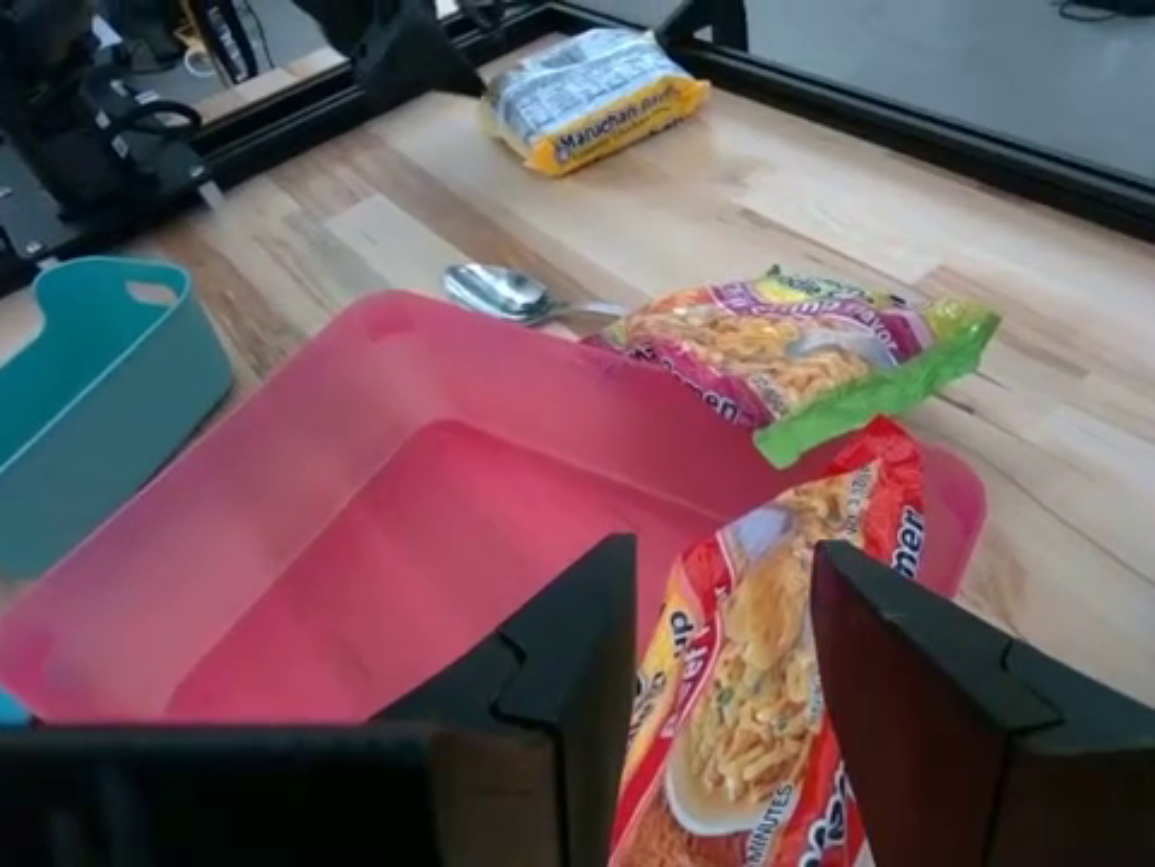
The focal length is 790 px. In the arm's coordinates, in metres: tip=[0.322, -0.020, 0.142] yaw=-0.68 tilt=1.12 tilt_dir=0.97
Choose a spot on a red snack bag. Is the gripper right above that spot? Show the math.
Red snack bag: at (776, 663)
Going straight down, the gripper lands at: (762, 750)
Gap right in the picture ≈ 0.004 m
Gap up in the picture ≈ 0.022 m
Picture right, in the arm's axes = (cos(yaw), sin(yaw)) = (cos(-0.68), sin(-0.68)) = (0.778, -0.629)
Picture up, in the arm's axes = (-sin(yaw), cos(yaw)) = (0.629, 0.778)
Move = gap right × picture right + gap up × picture up = 0.004 × (0.778, -0.629) + 0.022 × (0.629, 0.778) = (0.017, 0.015) m
Goal = tip + move = (0.322, -0.020) + (0.017, 0.015) = (0.339, -0.005) m
Length of the move = √(0.017² + 0.015²) = 0.023 m
Lined up (within 0.02 m)? 0.023 ≥ 0.02, so no
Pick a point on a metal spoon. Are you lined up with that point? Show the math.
Metal spoon: at (506, 295)
Going straight down, the gripper lands at: (762, 750)
Gap right in the picture ≈ -0.110 m
Gap up in the picture ≈ 0.261 m
Picture right, in the arm's axes = (cos(yaw), sin(yaw)) = (cos(-0.68), sin(-0.68)) = (0.778, -0.629)
Picture up, in the arm's axes = (-sin(yaw), cos(yaw)) = (0.629, 0.778)
Move = gap right × picture right + gap up × picture up = -0.110 × (0.778, -0.629) + 0.261 × (0.629, 0.778) = (0.079, 0.272) m
Goal = tip + move = (0.322, -0.020) + (0.079, 0.272) = (0.401, 0.252) m
Length of the move = √(0.079² + 0.272²) = 0.283 m
Lined up (within 0.02 m)? 0.283 ≥ 0.02, so no
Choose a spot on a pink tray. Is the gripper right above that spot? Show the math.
Pink tray: at (342, 579)
Going straight down, the gripper lands at: (762, 750)
Gap right in the picture ≈ -0.165 m
Gap up in the picture ≈ 0.112 m
Picture right, in the arm's axes = (cos(yaw), sin(yaw)) = (cos(-0.68), sin(-0.68)) = (0.778, -0.629)
Picture up, in the arm's axes = (-sin(yaw), cos(yaw)) = (0.629, 0.778)
Move = gap right × picture right + gap up × picture up = -0.165 × (0.778, -0.629) + 0.112 × (0.629, 0.778) = (-0.058, 0.191) m
Goal = tip + move = (0.322, -0.020) + (-0.058, 0.191) = (0.264, 0.171) m
Length of the move = √((-0.058)² + 0.191²) = 0.200 m
Lined up (within 0.02 m)? 0.200 ≥ 0.02, so no
